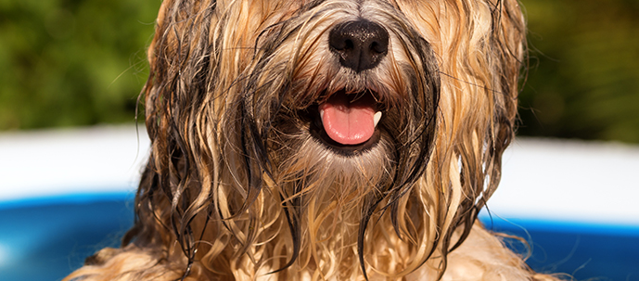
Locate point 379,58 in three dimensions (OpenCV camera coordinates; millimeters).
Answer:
(132, -178, 2275)

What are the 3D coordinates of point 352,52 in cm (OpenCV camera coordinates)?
(7, -19, 224)

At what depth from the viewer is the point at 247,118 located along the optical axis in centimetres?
240

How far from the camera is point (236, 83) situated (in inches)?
95.4

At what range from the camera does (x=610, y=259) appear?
4328 millimetres

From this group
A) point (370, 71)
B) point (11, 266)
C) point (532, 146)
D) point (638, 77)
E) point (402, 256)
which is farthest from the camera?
point (638, 77)

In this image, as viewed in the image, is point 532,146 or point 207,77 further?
point 532,146

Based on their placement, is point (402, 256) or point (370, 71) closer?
point (370, 71)

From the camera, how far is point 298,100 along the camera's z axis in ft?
7.66

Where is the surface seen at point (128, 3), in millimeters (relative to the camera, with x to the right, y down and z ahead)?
(-1254, -902, 6911)

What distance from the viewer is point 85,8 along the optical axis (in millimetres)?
7150

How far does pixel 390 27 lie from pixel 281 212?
0.59 m

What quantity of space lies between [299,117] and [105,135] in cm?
344

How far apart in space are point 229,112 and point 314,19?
1.10 feet

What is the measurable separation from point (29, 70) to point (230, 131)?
5.25 meters

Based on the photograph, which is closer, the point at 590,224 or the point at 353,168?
the point at 353,168

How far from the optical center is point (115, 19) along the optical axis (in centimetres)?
704

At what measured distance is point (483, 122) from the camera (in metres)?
2.57

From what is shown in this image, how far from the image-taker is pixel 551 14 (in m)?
7.23

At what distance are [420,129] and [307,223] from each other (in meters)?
0.41

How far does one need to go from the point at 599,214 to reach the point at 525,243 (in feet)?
4.34

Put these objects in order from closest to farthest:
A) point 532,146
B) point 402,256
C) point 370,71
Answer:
1. point 370,71
2. point 402,256
3. point 532,146

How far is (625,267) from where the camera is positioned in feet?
13.9
